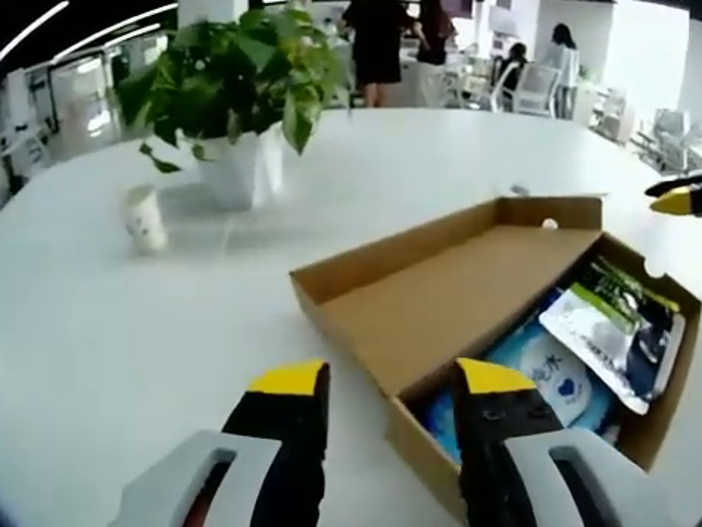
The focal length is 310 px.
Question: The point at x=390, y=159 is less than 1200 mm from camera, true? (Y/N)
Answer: Y.

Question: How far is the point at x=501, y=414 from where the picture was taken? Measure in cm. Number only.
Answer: 7.5

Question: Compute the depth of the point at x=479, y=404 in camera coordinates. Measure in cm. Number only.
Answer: 8.1

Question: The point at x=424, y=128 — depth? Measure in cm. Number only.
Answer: 76.2

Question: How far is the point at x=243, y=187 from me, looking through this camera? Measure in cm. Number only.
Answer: 44.8

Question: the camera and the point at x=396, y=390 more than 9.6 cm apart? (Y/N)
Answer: Y.

